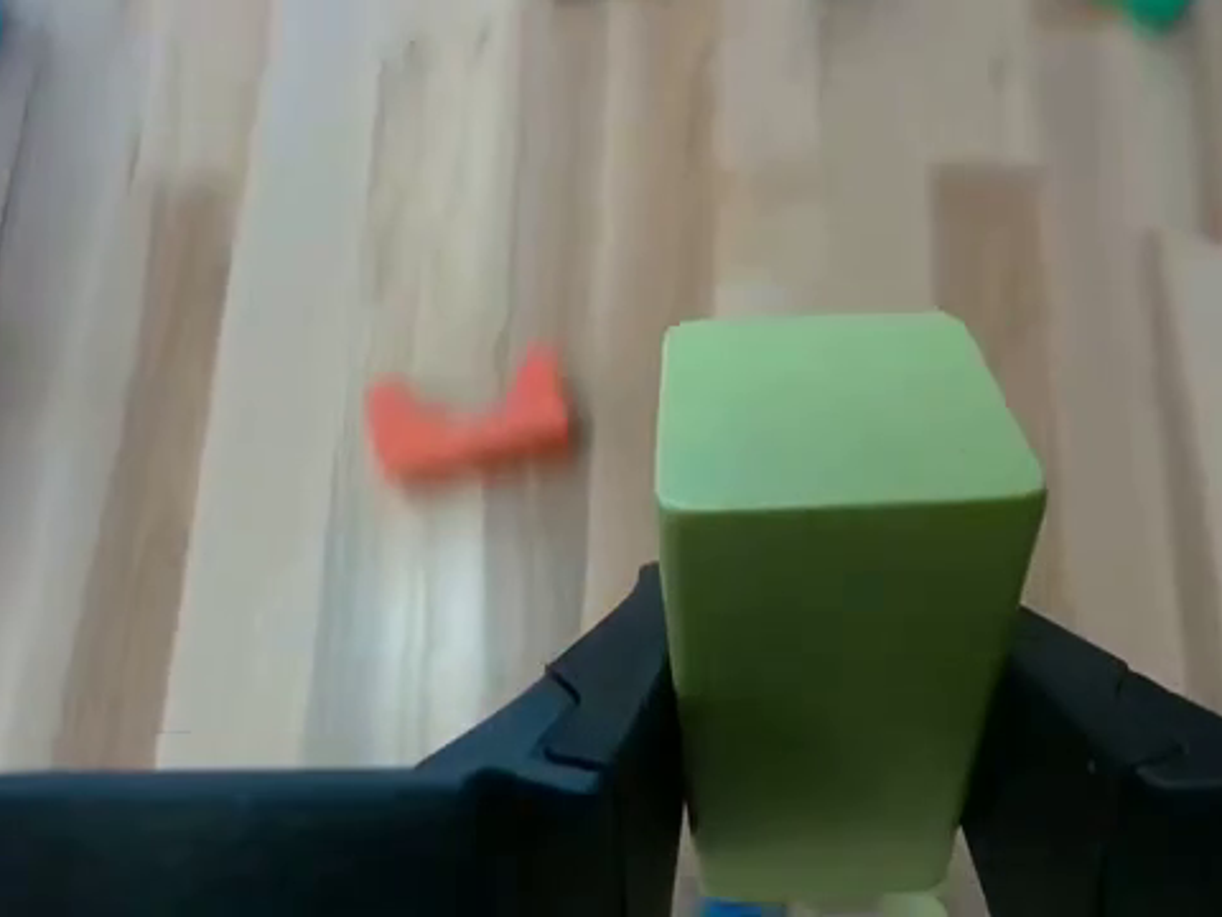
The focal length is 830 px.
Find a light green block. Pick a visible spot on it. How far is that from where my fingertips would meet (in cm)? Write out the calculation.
Where the fingertips would meet: at (804, 610), depth ≈ 11.0 cm
Light green block: at (849, 467), depth ≈ 6.9 cm
Forward = object depth - fingertip depth = 6.9 - 11.0 = -4.1 cm
Right of the fingertips ≈ 0.0 cm
Down from the fingertips ≈ -1.9 cm
Total distance = √(forward² + right² + down²) = √((-4.1)² + 0.0² + (-1.9)²) = 4.5 cm
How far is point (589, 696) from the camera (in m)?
0.069
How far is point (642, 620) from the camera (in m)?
0.087
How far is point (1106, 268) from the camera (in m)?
0.335
